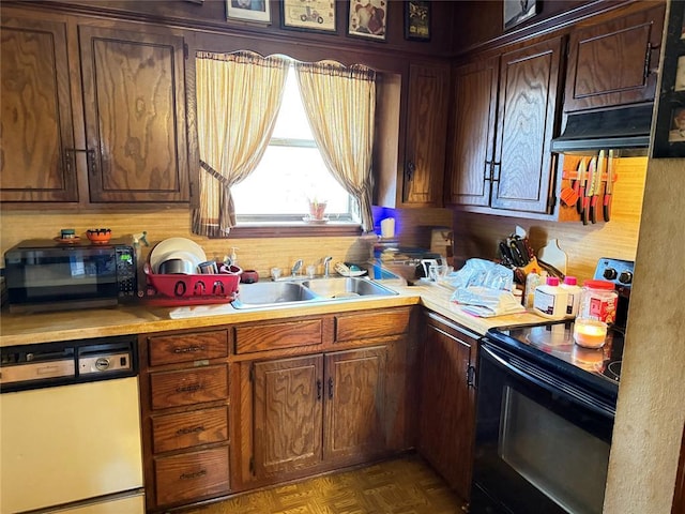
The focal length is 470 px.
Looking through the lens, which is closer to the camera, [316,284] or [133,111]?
[133,111]

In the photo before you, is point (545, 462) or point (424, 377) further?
point (424, 377)

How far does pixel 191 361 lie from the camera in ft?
6.67

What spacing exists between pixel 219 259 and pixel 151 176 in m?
0.62

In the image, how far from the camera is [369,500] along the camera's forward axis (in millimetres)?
2252

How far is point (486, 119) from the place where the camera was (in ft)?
8.04

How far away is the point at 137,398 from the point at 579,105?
2176 mm

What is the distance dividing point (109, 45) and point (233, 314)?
50.2 inches

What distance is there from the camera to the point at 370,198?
289cm

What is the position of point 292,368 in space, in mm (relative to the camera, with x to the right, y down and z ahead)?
(-234, 526, 2223)

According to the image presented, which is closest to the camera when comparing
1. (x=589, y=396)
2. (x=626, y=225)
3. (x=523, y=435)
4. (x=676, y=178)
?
(x=676, y=178)

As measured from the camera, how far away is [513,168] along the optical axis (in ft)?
7.50

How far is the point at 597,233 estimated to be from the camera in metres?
2.23

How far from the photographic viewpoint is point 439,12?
2.63 meters

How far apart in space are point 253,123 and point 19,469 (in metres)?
1.87

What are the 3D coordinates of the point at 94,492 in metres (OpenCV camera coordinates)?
(-1.01, 0.96, 1.93)

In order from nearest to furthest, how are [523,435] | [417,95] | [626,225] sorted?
[523,435] < [626,225] < [417,95]

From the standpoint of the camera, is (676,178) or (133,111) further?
(133,111)

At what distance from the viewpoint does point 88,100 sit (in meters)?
2.04

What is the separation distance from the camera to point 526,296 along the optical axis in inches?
87.7

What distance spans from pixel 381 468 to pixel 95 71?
2.34 metres

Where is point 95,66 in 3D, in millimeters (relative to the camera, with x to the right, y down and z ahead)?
(-1057, -814, 2025)

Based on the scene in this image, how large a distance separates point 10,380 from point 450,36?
2658 millimetres
